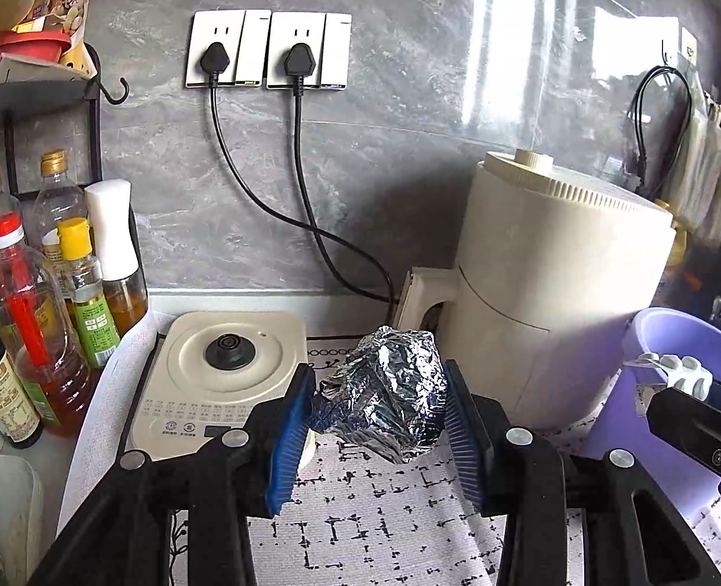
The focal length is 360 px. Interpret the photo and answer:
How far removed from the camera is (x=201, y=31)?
27.5 cm

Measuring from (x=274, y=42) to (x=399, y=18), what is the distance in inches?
5.60

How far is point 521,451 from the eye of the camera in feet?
0.229

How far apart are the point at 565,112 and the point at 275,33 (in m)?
0.393

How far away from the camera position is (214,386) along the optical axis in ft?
1.070

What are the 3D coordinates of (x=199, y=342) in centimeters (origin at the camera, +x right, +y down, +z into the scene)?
(-18.6, 5.8, 37.8)

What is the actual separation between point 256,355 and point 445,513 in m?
0.251

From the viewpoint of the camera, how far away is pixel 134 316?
13.90 inches

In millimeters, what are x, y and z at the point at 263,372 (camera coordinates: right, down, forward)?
(-100, 83, 353)

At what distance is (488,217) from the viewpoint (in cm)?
29.7

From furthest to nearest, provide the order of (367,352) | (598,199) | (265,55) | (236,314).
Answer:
(236,314) > (265,55) > (598,199) > (367,352)

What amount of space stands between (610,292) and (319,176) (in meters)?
0.325

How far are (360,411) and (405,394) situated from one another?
1.4cm

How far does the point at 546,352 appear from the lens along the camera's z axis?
0.280 m

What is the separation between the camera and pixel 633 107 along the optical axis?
397mm

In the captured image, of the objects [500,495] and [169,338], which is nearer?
[500,495]

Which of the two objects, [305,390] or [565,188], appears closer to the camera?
[305,390]

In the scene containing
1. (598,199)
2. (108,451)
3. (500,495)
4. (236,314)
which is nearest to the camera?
(500,495)

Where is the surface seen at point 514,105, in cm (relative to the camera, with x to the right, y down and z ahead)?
(19.7, -24.2, 38.3)

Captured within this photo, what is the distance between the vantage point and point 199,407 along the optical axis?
0.300 meters

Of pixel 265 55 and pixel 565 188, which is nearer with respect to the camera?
pixel 565 188

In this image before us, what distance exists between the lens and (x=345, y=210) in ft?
1.374

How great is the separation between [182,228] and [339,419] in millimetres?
375
